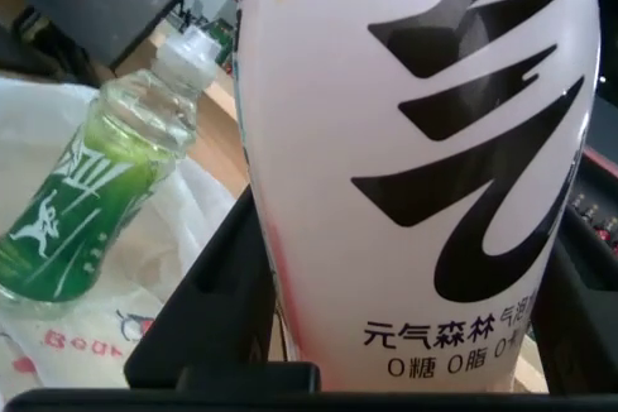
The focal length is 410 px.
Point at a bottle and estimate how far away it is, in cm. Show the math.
Pixel: (135, 134)
Edges: (10, 310), (204, 34)
Span in pixels = sqrt((204 - 10)**2 + (310 - 34)**2) = 337 px
Real span ~ 23.4 cm
Depth = focal length * real span / span in pixels = 410 * 23.4 / 337 = 28.5 cm
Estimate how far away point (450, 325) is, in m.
0.073
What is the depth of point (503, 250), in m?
0.069
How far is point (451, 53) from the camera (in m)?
0.054
